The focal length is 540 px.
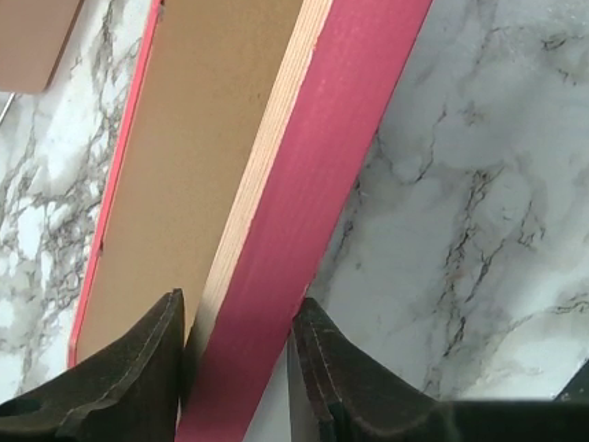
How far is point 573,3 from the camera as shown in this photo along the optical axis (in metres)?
0.334

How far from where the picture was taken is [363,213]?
0.389m

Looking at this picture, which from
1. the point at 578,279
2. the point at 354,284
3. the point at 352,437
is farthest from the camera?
the point at 354,284

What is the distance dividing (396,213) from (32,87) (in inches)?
14.29

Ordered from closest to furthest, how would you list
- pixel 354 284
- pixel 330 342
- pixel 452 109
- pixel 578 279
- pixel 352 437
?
pixel 352 437
pixel 330 342
pixel 578 279
pixel 452 109
pixel 354 284

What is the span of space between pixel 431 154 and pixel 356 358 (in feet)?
0.962

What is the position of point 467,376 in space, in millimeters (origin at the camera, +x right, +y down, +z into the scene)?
(115, 104, 359)

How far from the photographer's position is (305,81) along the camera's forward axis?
0.349ft

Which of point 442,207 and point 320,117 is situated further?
point 442,207

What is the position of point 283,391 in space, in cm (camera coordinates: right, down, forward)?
(-0.9, 13.4, 41.5)

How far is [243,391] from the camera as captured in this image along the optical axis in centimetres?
13.4

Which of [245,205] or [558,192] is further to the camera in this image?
[558,192]

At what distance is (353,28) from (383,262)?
0.954 ft

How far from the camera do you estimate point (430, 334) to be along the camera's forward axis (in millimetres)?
369

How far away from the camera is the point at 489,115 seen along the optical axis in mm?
354

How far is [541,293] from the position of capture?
0.341 m

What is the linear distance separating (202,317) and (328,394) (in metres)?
0.054

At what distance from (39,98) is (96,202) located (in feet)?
0.428

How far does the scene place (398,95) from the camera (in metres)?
0.378

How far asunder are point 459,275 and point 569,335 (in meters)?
0.074

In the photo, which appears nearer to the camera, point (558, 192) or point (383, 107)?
point (383, 107)

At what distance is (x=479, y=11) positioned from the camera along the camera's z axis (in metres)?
0.356

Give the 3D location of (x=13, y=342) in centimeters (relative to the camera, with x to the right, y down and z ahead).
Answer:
(-29.9, 12.9, 54.9)
